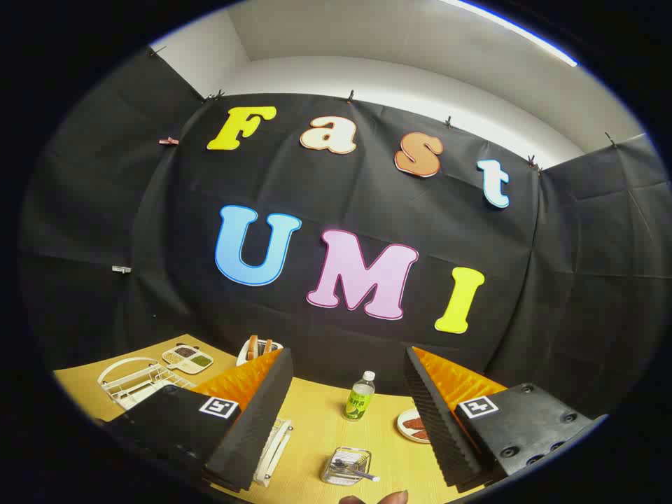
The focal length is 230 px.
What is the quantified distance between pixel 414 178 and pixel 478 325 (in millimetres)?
745

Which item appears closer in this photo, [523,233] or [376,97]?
[523,233]

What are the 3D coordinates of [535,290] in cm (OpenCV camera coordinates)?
(90.7, 19.5, 74.2)

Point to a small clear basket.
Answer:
[346, 465]

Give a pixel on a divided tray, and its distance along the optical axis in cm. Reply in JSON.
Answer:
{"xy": [187, 358], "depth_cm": 54.6}

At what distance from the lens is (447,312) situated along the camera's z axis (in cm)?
77.9

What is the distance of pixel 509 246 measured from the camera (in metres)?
0.80

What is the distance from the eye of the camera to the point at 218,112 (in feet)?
3.04

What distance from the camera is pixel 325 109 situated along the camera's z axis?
35.59 inches

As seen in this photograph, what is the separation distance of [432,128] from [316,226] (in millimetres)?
769

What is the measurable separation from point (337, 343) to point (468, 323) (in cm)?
53.4

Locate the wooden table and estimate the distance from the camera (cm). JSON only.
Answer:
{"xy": [312, 419], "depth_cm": 45.1}

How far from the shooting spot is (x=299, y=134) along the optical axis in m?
0.88

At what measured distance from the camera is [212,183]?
86.8cm

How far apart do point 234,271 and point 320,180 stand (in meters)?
0.52

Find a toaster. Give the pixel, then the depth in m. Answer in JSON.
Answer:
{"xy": [255, 348], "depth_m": 0.534}

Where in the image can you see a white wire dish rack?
(141, 388)

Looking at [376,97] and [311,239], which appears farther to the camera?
[376,97]

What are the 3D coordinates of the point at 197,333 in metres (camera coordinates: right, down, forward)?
(-0.616, 0.397, 0.815)

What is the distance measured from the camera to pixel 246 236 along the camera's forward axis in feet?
2.73

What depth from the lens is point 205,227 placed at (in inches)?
33.20

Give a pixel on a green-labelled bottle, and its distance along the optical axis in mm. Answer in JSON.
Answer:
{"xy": [360, 397], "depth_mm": 459}
